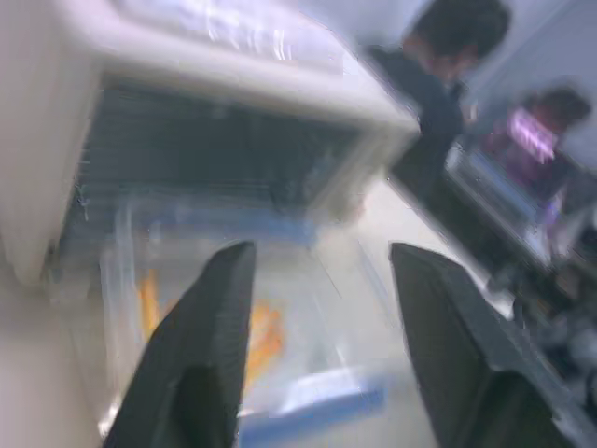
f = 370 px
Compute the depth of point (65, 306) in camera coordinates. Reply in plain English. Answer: It's 22.6 centimetres away.
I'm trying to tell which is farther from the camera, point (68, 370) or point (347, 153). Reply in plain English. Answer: Point (347, 153) lies farther out.
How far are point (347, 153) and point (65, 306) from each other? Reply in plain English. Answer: Somewhere around 26.2 centimetres.
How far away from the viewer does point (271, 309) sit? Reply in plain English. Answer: Its depth is about 31.0 centimetres.
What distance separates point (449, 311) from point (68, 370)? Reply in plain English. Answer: Straight line: 22.7 centimetres.
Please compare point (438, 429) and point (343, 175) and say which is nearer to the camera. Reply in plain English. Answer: Point (438, 429) is closest.
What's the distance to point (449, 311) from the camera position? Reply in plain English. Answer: Point (449, 311) sits about 6.8 centimetres away.
